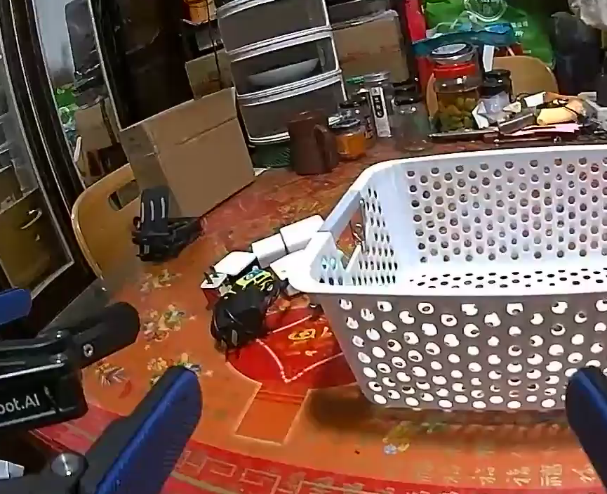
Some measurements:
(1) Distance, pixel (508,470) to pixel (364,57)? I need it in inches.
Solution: Approximately 47in.
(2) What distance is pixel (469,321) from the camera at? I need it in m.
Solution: It's roughly 0.21m from the lens.
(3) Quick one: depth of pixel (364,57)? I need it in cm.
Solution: Close to 119cm.
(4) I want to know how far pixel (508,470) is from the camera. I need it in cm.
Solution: Close to 23cm.
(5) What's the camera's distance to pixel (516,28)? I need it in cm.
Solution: 106cm, roughly.
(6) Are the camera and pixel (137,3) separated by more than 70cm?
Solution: yes
